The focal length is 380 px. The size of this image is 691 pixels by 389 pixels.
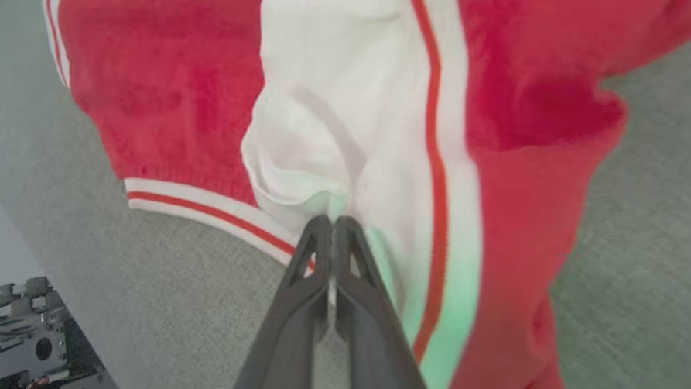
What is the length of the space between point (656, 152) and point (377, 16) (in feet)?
0.33

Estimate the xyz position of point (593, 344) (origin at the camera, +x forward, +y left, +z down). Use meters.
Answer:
(0.126, -0.078, 0.047)

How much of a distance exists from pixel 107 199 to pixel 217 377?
0.355 ft

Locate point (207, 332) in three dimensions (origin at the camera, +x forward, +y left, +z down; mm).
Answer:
(171, 61, 61)

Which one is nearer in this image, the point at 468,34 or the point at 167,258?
the point at 468,34

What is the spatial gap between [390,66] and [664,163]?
9.4 cm

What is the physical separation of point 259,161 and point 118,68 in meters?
0.09

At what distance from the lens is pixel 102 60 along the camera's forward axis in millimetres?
162

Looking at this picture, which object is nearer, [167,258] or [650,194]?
[650,194]

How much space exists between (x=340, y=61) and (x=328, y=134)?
0.03m

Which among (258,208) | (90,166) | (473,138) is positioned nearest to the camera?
(473,138)

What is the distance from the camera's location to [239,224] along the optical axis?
15.7 centimetres

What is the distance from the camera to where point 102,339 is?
19.3cm

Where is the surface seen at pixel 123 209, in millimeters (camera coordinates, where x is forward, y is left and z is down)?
(192, 115, 8)

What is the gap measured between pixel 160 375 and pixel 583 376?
0.561ft

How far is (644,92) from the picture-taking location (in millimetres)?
130

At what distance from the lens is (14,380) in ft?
1.40

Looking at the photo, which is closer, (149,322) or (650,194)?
(650,194)

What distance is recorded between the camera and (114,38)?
156mm

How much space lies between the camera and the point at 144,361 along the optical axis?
18.3 cm

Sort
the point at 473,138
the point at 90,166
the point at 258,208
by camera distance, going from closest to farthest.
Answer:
the point at 473,138 < the point at 258,208 < the point at 90,166

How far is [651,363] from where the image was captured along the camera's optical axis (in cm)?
12.1

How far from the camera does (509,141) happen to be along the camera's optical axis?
0.11 meters
